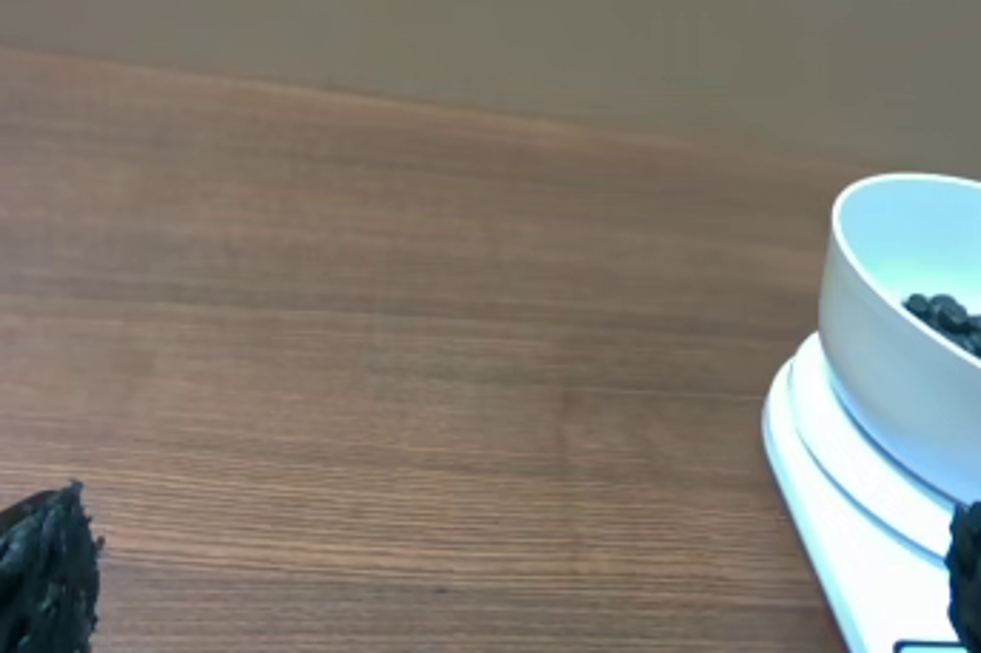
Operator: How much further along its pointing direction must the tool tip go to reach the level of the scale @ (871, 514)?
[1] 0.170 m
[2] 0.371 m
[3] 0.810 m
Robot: [1] 0.170 m
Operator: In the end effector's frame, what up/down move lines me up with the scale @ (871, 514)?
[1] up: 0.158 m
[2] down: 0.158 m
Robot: [2] down: 0.158 m
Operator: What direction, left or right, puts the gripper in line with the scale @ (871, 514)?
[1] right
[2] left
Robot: [1] right
